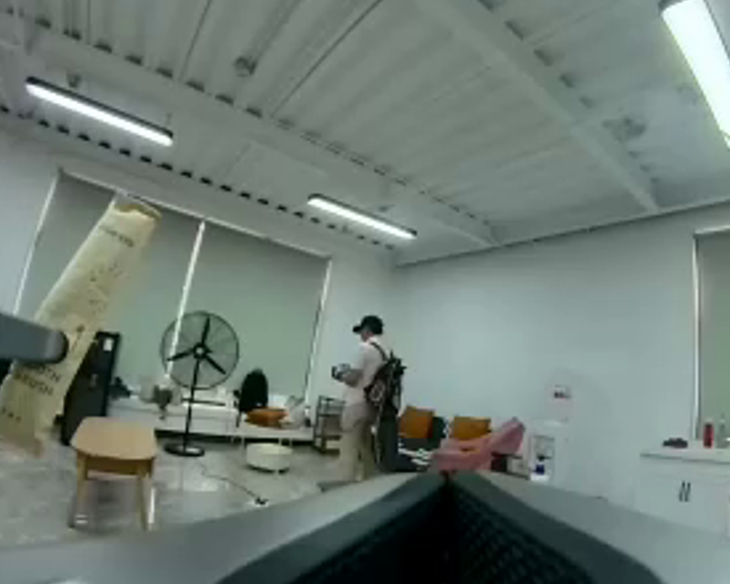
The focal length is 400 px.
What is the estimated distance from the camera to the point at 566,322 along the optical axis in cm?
354.7

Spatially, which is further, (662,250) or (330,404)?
(330,404)

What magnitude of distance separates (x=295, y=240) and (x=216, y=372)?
6.570 ft

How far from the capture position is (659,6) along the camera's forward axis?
42.24 inches

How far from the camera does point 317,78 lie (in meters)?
2.503

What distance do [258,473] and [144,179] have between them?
340.4 centimetres

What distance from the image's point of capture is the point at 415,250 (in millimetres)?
5659

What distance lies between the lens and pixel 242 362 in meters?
5.079

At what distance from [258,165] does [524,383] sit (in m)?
3.494

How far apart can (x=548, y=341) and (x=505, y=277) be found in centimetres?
96.6

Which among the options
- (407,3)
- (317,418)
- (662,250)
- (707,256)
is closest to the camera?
(407,3)

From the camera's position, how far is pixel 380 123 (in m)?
2.877

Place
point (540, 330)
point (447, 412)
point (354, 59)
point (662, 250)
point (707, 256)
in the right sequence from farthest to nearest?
point (447, 412)
point (540, 330)
point (662, 250)
point (707, 256)
point (354, 59)

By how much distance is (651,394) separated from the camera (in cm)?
271.1

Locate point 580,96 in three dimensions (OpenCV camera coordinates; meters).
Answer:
(1.285, -1.219, 2.071)

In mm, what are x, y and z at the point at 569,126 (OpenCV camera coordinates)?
(1198, -1010, 2080)

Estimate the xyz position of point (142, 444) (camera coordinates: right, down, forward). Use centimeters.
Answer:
(-144.3, 96.1, 241.7)

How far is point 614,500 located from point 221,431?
13.717 feet

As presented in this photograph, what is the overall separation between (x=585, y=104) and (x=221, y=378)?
4.129m

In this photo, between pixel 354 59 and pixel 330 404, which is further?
pixel 330 404

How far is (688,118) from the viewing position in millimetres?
1915

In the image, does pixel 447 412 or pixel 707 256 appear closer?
pixel 707 256

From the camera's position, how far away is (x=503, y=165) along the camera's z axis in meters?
3.080
